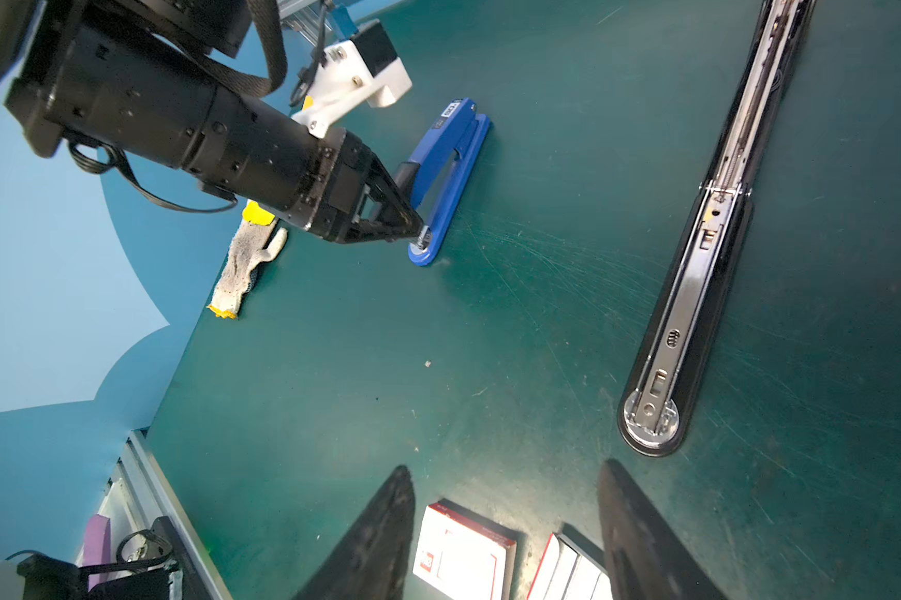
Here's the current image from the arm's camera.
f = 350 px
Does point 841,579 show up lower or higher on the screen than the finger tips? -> Point 841,579 is lower in the shot.
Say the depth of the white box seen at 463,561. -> It's 22.1 centimetres away.
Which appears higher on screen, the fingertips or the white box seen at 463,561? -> The fingertips are higher in the picture.
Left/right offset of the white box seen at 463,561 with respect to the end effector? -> It comes to 2.1 centimetres left.
